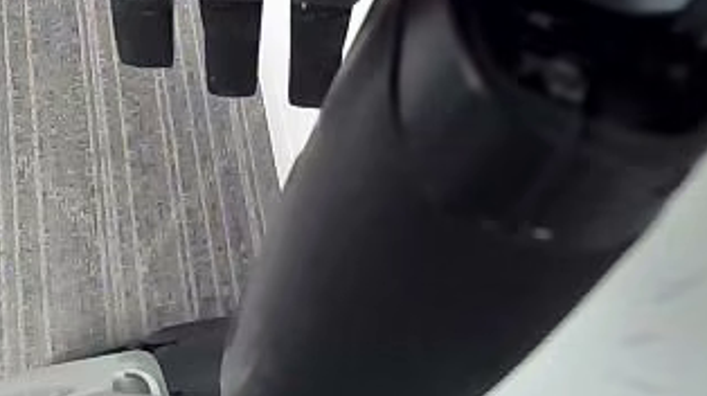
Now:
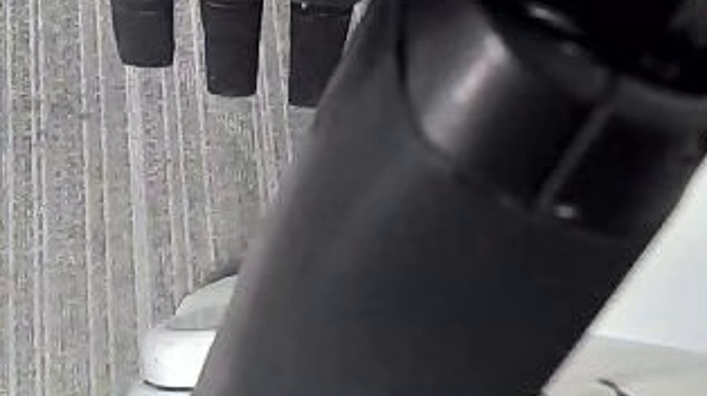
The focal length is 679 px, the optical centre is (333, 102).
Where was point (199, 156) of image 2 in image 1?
[36, 245]
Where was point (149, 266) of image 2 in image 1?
out of view
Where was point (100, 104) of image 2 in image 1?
out of view
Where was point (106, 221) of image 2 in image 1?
out of view
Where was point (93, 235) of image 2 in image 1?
out of view
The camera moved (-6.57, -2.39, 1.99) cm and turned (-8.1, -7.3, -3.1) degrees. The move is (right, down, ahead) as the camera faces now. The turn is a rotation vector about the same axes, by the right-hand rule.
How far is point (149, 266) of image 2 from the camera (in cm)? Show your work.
Match in image 1: out of view, so can't triangulate
Estimated depth ≈ 61.1 cm
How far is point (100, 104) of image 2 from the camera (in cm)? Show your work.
Match in image 1: out of view, so can't triangulate
Estimated depth ≈ 64.6 cm
